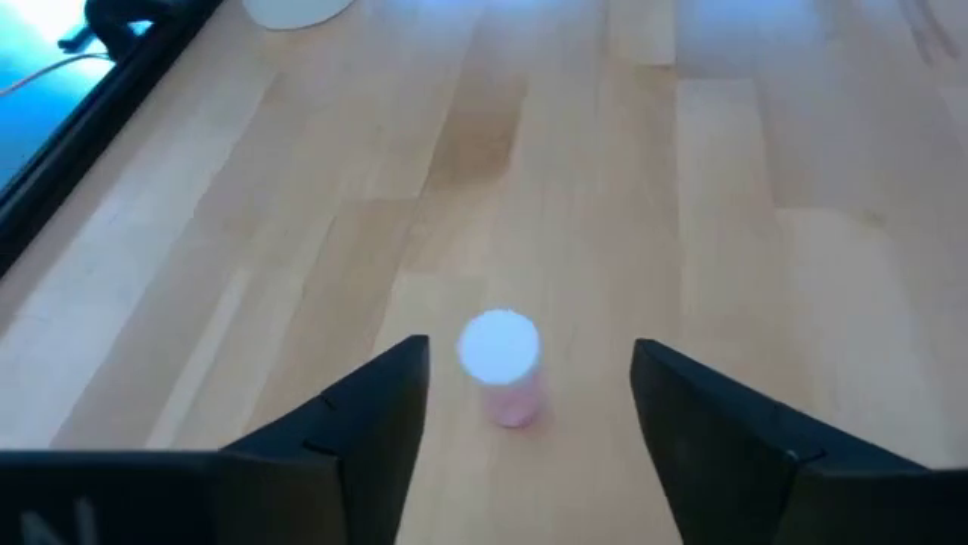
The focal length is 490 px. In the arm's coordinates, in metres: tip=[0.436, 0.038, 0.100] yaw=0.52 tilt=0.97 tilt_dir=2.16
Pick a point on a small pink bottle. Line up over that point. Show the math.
Small pink bottle: at (499, 345)
Where the gripper would land: (544, 478)
Gap right in the image ≈ -0.011 m
Gap up in the image ≈ 0.027 m
Image right, in the arm's axes = (cos(yaw), sin(yaw)) = (cos(0.52), sin(0.52)) = (0.868, 0.497)
Image up, in the arm's axes = (-sin(yaw), cos(yaw)) = (-0.497, 0.868)
Move = gap right × image right + gap up × image up = -0.011 × (0.868, 0.497) + 0.027 × (-0.497, 0.868) = (-0.023, 0.018) m
Goal = tip + move = (0.436, 0.038) + (-0.023, 0.018) = (0.413, 0.056) m
Length of the move = √((-0.023)² + 0.018²) = 0.029 m
Already lined up (within 0.02 m)? 0.029 ≥ 0.02, so no
